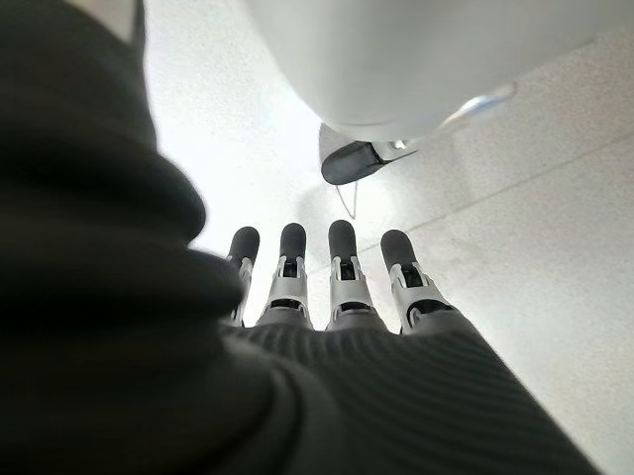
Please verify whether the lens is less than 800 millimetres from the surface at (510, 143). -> yep
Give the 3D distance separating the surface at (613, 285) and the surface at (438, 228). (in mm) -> 333 millimetres
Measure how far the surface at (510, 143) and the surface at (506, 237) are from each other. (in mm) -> 169 millimetres
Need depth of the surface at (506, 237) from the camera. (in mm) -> 548 millimetres
